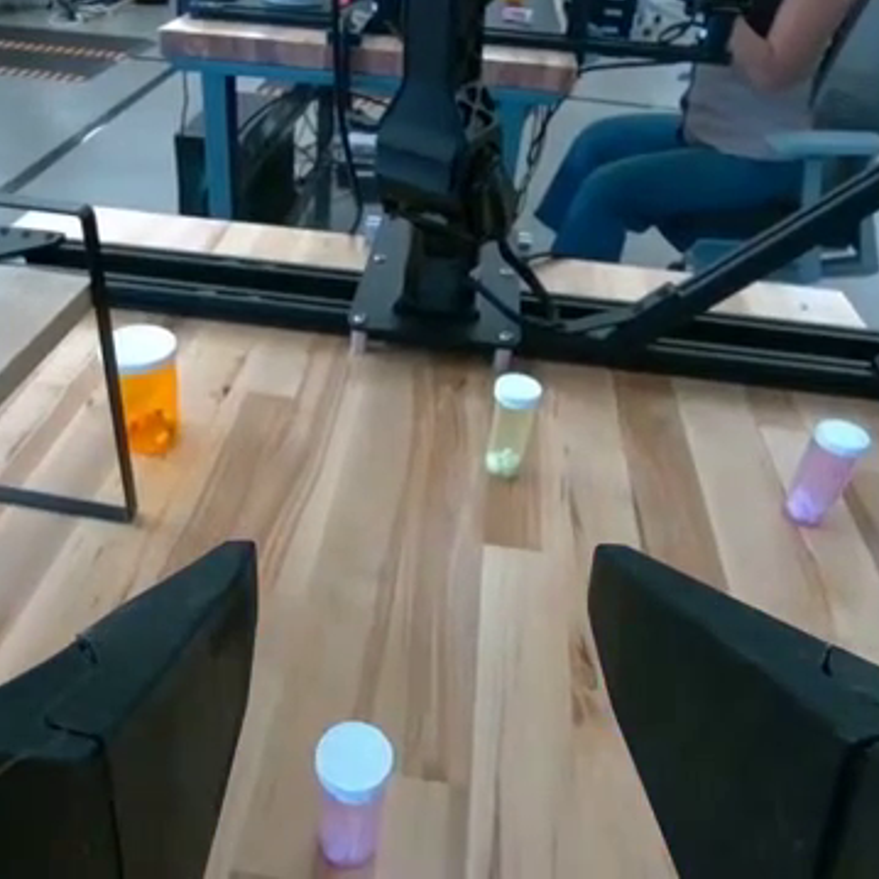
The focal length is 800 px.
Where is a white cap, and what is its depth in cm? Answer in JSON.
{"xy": [353, 755], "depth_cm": 26.8}
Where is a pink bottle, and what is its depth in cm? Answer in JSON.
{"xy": [838, 446], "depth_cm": 42.3}
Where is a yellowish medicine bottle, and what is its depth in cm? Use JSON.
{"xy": [148, 344], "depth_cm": 46.1}
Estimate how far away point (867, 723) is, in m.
0.06
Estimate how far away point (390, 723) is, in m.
0.35
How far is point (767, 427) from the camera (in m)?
0.54
